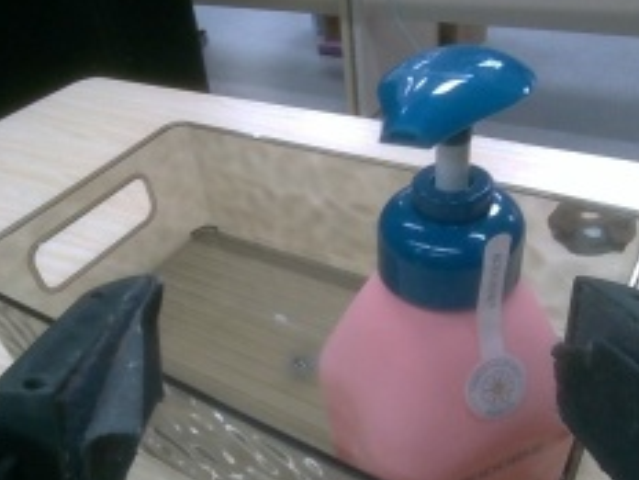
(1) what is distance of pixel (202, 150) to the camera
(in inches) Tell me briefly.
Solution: 14.1 inches or so.
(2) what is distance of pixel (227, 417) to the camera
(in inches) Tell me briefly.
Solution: 7.2 inches or so.
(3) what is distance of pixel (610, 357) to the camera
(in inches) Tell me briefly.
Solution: 3.4 inches or so.
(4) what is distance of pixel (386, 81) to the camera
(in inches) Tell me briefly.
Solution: 5.1 inches or so.
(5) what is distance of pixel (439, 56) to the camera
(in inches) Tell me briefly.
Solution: 5.0 inches or so.
